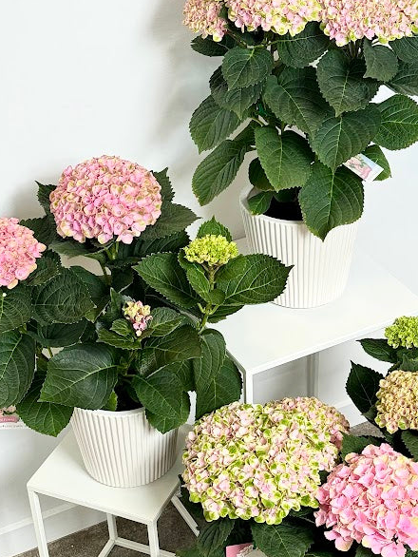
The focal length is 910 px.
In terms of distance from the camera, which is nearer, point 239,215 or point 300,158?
point 300,158

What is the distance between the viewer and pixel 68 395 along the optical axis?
155cm

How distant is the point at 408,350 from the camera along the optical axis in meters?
1.66

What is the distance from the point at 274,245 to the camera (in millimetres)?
1785

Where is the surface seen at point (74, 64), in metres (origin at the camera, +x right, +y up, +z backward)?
(-0.25, 0.41, -1.75)

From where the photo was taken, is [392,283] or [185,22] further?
[392,283]

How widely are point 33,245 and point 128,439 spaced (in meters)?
0.41

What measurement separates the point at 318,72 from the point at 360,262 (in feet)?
1.84

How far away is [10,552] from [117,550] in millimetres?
254

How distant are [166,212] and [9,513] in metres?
0.90

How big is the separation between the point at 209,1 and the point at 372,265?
0.71 metres

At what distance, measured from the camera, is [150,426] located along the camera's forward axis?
1.68m

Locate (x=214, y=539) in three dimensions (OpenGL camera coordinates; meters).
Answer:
(0.01, -0.44, -1.53)

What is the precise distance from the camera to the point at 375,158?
1709 mm

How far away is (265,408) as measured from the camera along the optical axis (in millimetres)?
1614

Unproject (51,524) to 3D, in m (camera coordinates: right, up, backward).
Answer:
(-0.38, -0.59, -2.19)

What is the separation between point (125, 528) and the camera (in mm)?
2237

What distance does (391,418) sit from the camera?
5.04 feet

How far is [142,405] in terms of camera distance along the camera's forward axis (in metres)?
1.68

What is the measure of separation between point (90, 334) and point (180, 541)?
768 mm
